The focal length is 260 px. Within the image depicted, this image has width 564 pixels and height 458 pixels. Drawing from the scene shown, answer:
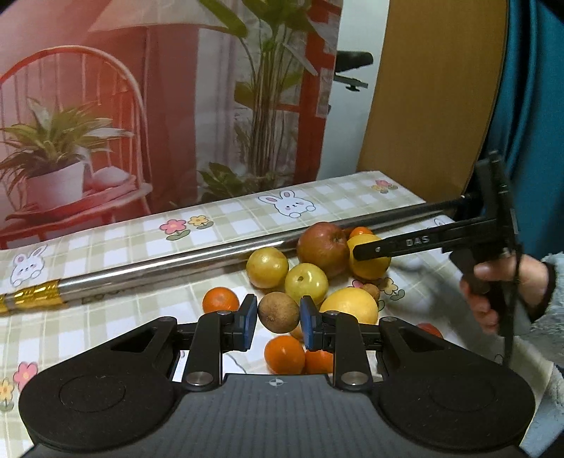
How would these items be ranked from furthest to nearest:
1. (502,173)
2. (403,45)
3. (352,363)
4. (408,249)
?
(403,45) → (408,249) → (502,173) → (352,363)

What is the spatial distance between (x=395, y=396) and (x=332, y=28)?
712mm

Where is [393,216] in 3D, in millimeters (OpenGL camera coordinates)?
(179, 35, -386)

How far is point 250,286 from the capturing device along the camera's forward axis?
0.282 metres

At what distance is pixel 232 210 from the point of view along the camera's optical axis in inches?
15.75

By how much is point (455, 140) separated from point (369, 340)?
0.582m

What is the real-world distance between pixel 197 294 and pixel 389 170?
527 mm

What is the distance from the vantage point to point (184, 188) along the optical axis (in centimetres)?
55.9

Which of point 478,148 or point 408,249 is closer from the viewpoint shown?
point 408,249

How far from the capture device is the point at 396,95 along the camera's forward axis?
48.8 cm

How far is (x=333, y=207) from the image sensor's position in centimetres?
43.5

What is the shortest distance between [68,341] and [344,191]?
491 millimetres

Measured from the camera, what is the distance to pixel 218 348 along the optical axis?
7.6cm

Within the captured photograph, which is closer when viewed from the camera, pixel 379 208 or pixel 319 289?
pixel 319 289

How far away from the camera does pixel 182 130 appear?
1.564ft

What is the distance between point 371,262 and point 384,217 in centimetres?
13.4

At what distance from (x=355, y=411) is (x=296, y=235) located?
0.270 meters

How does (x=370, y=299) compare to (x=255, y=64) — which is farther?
(x=255, y=64)

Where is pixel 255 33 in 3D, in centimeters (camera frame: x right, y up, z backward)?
(-5.1, 42.4, -42.2)

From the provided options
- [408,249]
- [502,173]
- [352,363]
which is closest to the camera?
[352,363]

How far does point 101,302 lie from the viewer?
235mm

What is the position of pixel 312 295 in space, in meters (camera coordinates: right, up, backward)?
(0.031, -0.053, -0.245)

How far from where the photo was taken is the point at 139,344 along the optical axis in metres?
0.078
